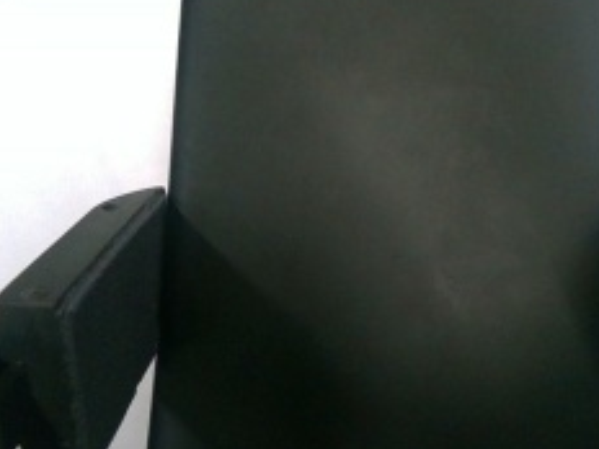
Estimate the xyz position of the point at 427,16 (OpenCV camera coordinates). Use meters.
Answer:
(0.019, -0.031, 0.082)

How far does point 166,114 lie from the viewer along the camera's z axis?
19.7cm

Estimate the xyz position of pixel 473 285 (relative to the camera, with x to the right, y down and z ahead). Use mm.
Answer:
(25, 9, 78)

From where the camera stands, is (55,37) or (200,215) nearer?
(200,215)

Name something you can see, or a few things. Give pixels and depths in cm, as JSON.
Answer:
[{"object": "case", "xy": [388, 143], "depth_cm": 8.0}]

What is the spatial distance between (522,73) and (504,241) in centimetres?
2.6

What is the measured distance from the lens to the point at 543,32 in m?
0.082

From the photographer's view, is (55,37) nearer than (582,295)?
No

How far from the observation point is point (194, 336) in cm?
8.2

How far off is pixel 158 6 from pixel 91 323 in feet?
0.590

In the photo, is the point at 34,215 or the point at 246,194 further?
the point at 34,215

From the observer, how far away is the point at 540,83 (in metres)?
0.081

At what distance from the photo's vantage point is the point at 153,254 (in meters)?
0.080

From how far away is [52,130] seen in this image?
204 millimetres

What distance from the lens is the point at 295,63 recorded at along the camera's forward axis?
0.269 feet

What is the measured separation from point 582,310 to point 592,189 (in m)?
0.018

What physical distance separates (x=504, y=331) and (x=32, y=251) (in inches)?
6.37

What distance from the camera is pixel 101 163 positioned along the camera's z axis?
7.70 inches
